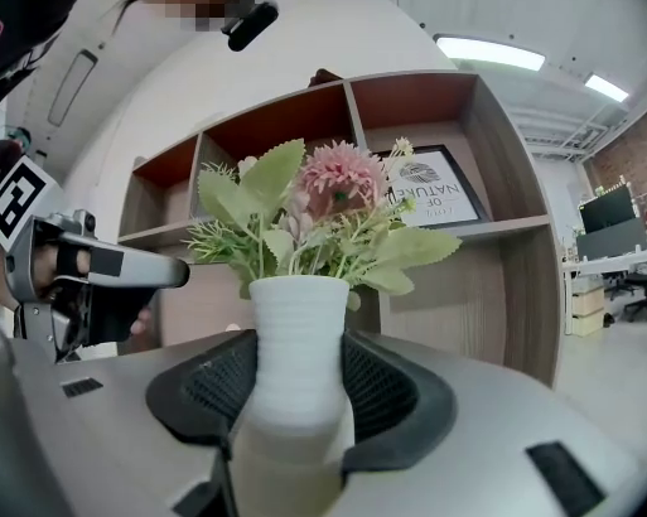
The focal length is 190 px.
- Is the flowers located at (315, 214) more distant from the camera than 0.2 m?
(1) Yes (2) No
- 2
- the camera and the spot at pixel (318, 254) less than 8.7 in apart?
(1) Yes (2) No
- 1
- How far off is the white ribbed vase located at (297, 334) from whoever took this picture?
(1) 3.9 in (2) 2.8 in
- 1
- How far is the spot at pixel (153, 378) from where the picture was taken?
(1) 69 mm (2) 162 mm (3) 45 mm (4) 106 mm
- 3
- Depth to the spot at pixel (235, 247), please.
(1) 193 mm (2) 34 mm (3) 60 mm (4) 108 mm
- 4
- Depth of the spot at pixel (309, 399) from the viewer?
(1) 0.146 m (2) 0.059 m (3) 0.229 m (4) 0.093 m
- 4
